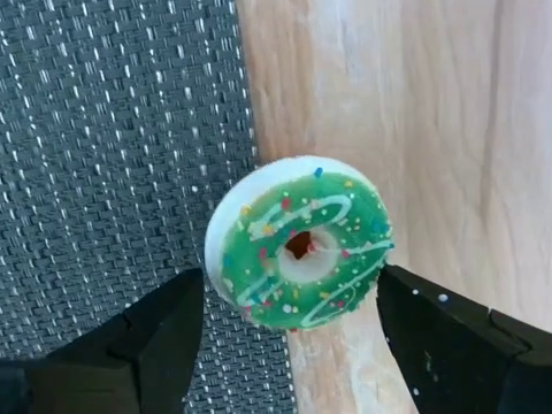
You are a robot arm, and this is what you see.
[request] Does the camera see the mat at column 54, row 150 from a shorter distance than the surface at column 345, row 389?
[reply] yes
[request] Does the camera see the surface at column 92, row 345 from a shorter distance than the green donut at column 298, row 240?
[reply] yes
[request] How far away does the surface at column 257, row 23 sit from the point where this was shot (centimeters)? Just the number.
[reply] 10
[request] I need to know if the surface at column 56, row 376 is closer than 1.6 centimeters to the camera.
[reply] no
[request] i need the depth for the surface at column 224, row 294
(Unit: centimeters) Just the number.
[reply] 10
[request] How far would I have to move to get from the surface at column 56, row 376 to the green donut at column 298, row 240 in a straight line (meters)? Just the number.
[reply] 0.07
